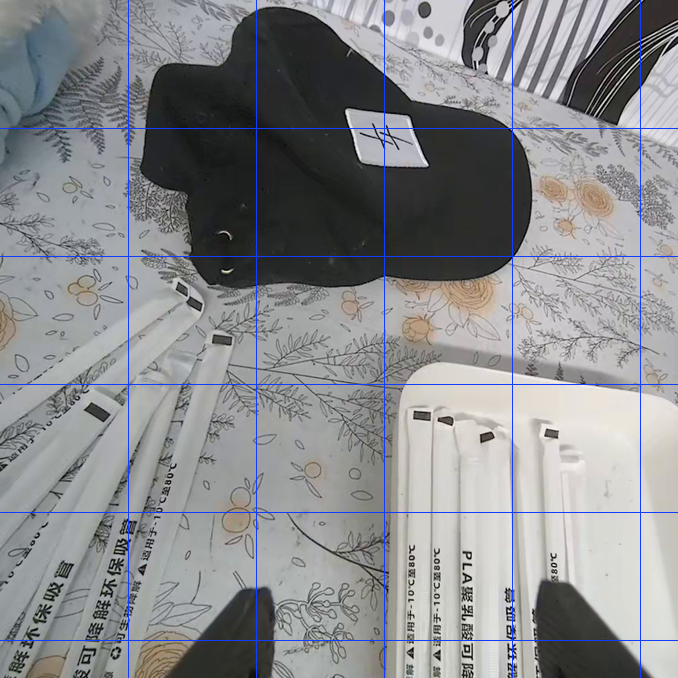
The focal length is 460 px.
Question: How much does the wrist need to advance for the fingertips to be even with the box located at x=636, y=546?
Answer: 128 mm

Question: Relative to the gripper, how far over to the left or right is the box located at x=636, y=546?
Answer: Right 141 mm

